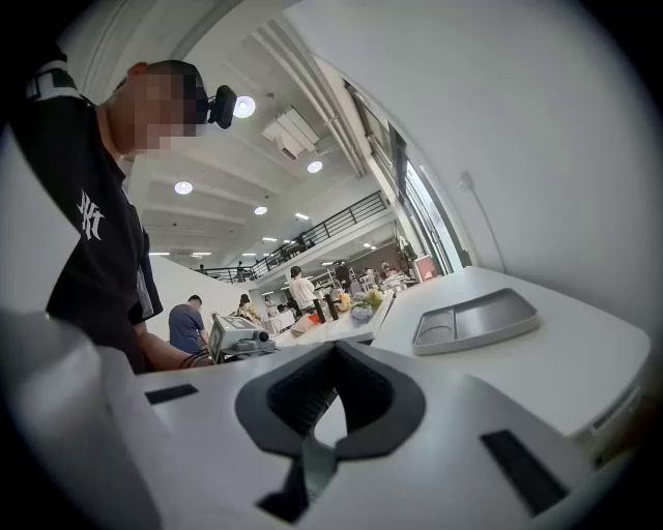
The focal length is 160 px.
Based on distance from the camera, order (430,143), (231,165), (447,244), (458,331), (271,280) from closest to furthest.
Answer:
(458,331) < (430,143) < (447,244) < (231,165) < (271,280)

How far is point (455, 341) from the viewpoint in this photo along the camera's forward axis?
0.28 metres

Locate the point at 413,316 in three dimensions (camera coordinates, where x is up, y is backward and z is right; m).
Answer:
(-0.232, -0.635, 0.356)

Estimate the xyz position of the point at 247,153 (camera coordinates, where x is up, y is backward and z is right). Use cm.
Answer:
(332.8, -375.3, -260.7)

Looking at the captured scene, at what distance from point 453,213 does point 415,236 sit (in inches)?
136.08

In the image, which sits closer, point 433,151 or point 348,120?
point 433,151

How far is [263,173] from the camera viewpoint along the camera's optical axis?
4660 millimetres

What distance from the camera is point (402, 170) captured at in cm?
254.0

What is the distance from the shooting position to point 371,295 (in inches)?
44.10

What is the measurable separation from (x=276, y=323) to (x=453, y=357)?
3.38 m

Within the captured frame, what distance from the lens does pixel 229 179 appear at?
427.7cm

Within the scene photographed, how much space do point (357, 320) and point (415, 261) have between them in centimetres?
317.6

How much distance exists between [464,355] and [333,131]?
15.622 feet

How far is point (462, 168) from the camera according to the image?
24.93 inches

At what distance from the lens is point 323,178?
17.672ft

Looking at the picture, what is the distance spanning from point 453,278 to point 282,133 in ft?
15.38

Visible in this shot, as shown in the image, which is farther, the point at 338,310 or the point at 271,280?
the point at 271,280

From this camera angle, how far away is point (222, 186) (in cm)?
438.6

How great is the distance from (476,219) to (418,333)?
838mm

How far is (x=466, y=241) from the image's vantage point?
92.0cm

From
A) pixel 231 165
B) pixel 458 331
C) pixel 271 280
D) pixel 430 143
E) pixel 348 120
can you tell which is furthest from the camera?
pixel 271 280

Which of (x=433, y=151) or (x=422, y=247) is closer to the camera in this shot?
(x=433, y=151)

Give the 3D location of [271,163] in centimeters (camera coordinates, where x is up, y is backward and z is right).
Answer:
(334.6, -442.2, -204.4)
